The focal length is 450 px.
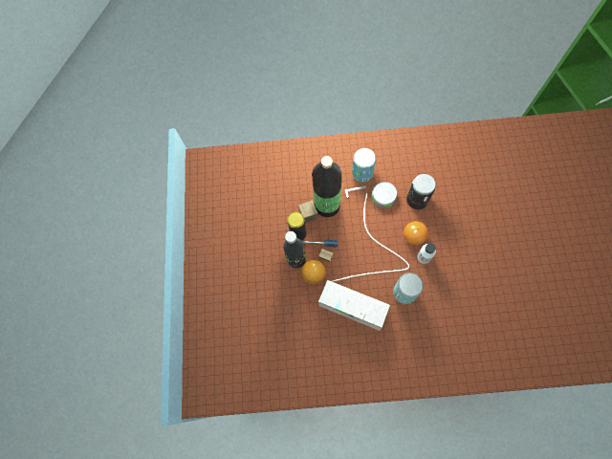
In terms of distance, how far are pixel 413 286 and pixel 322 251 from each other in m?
0.314

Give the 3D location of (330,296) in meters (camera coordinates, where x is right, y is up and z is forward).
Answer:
(0.073, -0.202, 1.354)

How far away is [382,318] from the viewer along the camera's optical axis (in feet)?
4.343

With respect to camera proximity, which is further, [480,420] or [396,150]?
[480,420]

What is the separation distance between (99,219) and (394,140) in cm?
181.7

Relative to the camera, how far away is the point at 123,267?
2490 millimetres

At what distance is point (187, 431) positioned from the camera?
7.170 ft

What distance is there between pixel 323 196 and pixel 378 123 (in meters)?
1.509

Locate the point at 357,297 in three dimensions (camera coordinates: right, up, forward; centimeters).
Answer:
(15.3, -20.4, 134.9)

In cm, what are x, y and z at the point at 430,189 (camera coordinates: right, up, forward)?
(38.6, 12.3, 139.5)

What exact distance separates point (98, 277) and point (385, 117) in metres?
1.893

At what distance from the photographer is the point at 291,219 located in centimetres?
138.0

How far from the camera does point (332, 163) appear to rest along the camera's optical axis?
49.93 inches

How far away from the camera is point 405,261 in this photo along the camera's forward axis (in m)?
1.450

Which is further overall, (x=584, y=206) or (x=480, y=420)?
(x=480, y=420)

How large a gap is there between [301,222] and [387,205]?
0.313 m

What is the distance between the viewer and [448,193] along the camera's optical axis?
152.7 cm

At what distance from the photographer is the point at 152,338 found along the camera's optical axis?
92.42 inches

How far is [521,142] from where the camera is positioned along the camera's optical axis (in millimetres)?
1578

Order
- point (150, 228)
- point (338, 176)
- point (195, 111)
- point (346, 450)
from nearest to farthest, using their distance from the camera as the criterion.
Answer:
point (338, 176) < point (346, 450) < point (150, 228) < point (195, 111)

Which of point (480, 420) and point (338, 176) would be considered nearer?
point (338, 176)

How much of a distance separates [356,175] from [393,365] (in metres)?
0.623

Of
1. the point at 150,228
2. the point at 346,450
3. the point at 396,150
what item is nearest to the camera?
the point at 396,150
